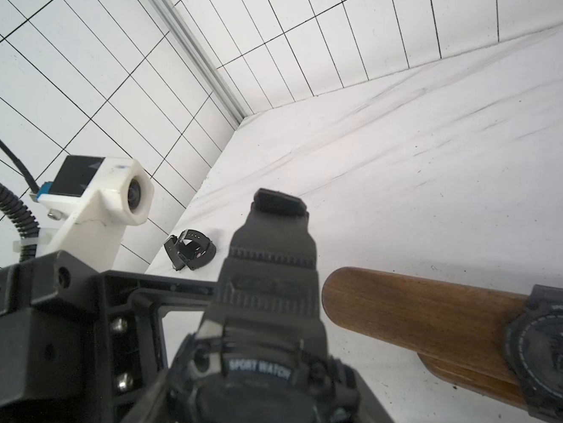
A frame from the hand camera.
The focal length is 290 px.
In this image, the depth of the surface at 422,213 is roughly 0.35 metres.
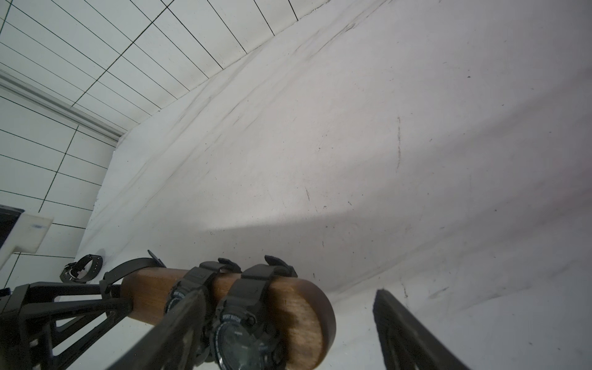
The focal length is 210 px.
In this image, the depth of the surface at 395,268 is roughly 0.20 metres.
